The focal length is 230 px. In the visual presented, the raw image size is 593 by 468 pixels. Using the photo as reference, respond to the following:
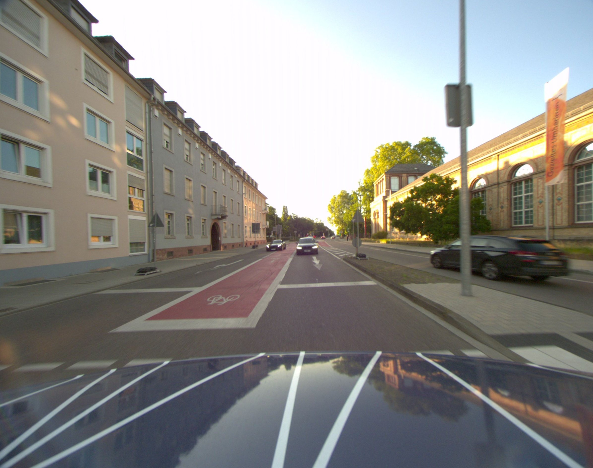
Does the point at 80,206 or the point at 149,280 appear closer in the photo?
the point at 149,280

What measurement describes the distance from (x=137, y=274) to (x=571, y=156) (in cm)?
2923

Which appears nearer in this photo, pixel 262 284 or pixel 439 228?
pixel 262 284

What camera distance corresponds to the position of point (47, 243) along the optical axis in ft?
31.3

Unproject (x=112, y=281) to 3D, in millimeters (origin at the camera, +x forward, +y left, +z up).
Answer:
(9828, 7808, -2009)

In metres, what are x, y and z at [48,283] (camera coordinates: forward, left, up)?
(9.25, 9.84, -1.99)

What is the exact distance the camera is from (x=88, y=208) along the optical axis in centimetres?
1136

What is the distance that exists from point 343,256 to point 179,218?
45.1 feet

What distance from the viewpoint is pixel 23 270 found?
28.5ft

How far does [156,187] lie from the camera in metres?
16.4

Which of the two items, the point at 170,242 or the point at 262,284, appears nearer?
the point at 262,284

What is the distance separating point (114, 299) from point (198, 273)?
4.97 m

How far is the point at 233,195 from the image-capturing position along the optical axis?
32.4 m

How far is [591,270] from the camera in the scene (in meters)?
5.20

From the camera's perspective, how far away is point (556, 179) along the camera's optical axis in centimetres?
1231

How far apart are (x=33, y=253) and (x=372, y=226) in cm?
6343

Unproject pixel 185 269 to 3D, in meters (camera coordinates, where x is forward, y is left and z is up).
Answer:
(12.97, 6.24, -2.05)

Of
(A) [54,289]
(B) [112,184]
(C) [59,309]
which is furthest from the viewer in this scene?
(B) [112,184]

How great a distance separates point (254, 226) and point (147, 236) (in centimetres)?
1950

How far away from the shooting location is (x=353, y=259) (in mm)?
13370

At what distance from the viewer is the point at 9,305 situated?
6.36m

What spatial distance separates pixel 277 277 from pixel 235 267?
4989 mm

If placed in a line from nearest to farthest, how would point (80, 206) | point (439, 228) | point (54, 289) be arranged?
point (54, 289), point (80, 206), point (439, 228)
